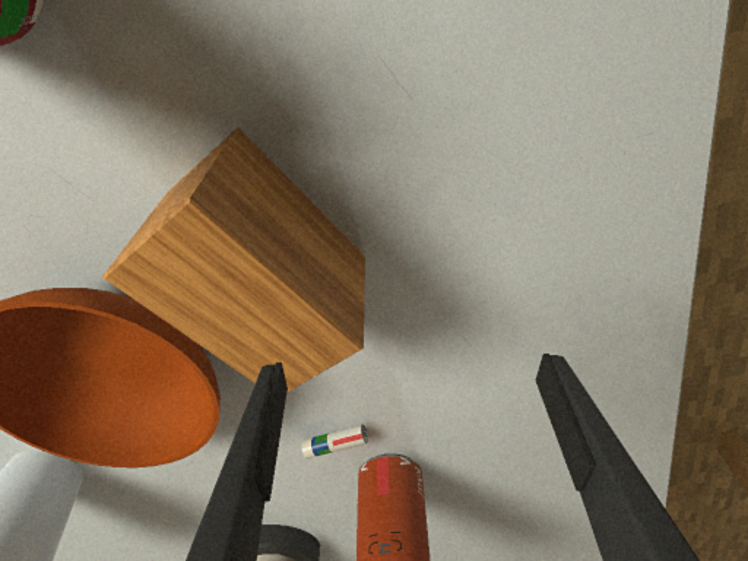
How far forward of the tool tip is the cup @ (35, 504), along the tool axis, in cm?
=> Close to 8 cm.
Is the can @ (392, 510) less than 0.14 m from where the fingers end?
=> no
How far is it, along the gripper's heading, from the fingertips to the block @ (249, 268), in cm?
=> 5 cm.
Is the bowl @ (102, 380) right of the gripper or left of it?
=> For the bowl @ (102, 380), it's left.
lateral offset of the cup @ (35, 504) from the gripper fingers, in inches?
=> Roughly 10 in to the left.
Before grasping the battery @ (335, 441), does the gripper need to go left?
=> yes
